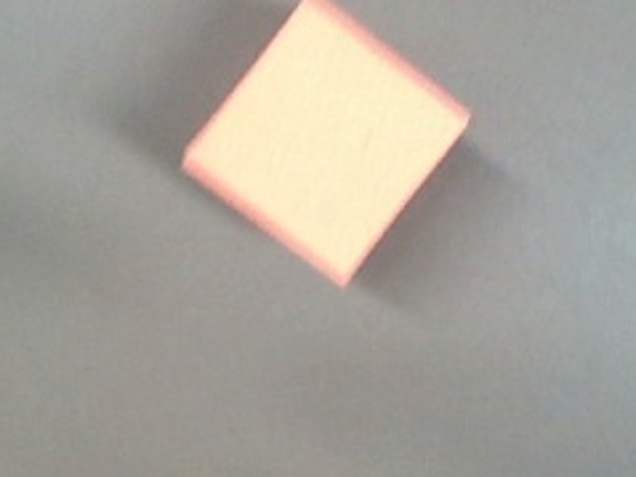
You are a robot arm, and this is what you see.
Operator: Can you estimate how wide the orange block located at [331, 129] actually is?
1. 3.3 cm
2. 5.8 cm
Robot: 2.
